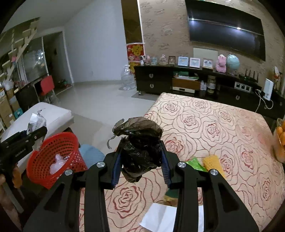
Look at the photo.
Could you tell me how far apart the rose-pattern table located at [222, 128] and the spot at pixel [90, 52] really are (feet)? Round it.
9
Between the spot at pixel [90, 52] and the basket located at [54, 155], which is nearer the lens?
basket located at [54, 155]
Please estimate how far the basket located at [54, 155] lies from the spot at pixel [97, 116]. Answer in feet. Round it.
3
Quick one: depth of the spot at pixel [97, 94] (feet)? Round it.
6
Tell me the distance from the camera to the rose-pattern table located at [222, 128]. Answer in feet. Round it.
1
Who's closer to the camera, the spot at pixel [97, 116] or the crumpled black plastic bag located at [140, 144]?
crumpled black plastic bag located at [140, 144]
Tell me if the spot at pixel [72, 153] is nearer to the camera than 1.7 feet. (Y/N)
Y
